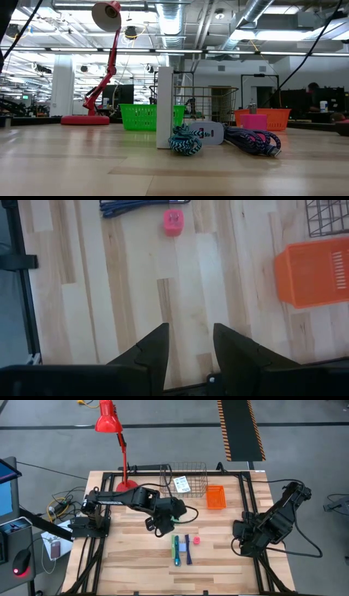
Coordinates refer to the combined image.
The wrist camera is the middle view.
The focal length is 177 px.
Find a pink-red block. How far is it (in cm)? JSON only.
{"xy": [174, 222], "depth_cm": 30.4}
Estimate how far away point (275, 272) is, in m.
0.360
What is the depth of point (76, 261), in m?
0.330
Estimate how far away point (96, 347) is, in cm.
33.6
